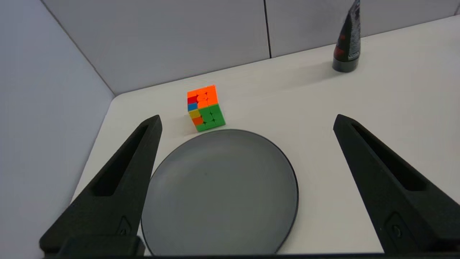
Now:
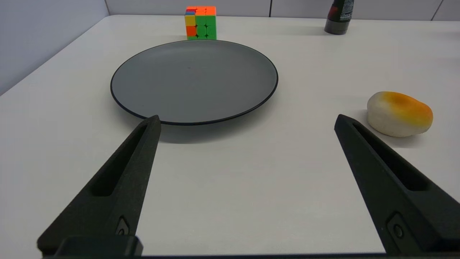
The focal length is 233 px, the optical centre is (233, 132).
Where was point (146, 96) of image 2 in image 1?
[176, 229]
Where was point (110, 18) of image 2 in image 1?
[117, 101]
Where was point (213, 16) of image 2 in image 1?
[216, 104]
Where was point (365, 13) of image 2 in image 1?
[374, 28]
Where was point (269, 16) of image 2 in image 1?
[270, 56]
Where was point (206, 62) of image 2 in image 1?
[221, 161]
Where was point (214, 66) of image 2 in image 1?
[230, 165]
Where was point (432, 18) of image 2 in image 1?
[455, 12]
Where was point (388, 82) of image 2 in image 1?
[416, 148]
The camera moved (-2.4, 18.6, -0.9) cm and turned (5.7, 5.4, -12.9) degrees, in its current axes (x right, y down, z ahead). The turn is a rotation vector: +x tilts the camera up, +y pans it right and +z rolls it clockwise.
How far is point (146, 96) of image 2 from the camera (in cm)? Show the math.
Match in image 1: (176, 229)
Lens distortion: small
With the camera's turn undone = (176, 229) rotated by (-5.7, -5.4, 12.9) degrees = (124, 242)
Parallax in y = 242 − 96 = 146 px
Pixels from centre = 242 − 132 = 110 px
Depth = (focal length × move down − pixels from centre × move ahead) / parallax = (233 × 18.6 − 110 × (-0.9)) / 146 = (4333.8 − (-99)) / 146 = 4432.8 / 146 = 30.4 cm
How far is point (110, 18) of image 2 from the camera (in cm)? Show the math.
Match in image 1: (117, 101)
Lens distortion: small
With the camera's turn undone = (117, 101) rotated by (-5.7, -5.4, 12.9) degrees = (98, 95)
Parallax in y = 95 − 18 = 77 px
Pixels from centre = 95 − 132 = -37 px
Depth = (focal length × move down − pixels from centre × move ahead) / parallax = (233 × 18.6 − (-37) × (-0.9)) / 77 = (4333.8 − 33.3) / 77 = 4300.5 / 77 = 55.9 cm
